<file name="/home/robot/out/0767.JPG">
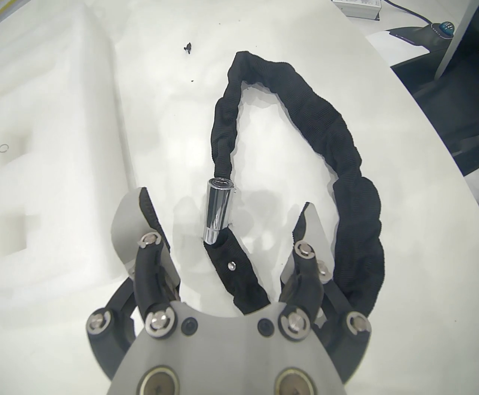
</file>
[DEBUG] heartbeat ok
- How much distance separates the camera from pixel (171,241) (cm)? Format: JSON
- {"answer_cm": 16.0}
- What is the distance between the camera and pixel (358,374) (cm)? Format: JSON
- {"answer_cm": 12.6}
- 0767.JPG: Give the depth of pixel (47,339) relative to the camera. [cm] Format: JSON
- {"answer_cm": 15.6}
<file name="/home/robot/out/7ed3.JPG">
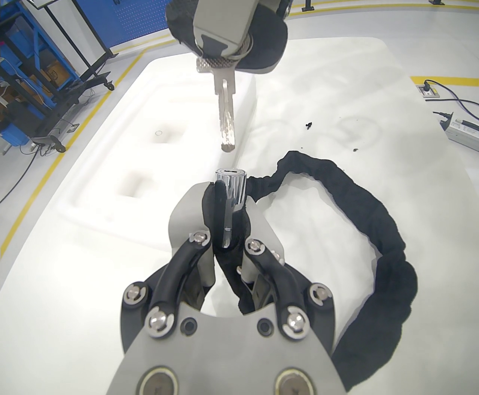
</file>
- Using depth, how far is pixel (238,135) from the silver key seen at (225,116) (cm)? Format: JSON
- {"answer_cm": 16.7}
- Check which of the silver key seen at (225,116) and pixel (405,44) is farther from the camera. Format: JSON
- {"answer": "pixel (405,44)"}
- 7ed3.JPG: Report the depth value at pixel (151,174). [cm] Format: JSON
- {"answer_cm": 22.8}
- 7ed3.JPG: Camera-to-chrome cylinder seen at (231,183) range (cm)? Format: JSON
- {"answer_cm": 11.0}
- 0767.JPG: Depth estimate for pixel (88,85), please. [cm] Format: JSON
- {"answer_cm": 15.6}
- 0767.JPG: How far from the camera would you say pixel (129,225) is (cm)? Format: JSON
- {"answer_cm": 9.0}
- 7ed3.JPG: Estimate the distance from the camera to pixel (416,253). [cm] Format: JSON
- {"answer_cm": 15.7}
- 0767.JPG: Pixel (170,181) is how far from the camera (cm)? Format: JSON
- {"answer_cm": 17.0}
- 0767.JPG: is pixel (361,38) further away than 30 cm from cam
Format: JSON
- {"answer": false}
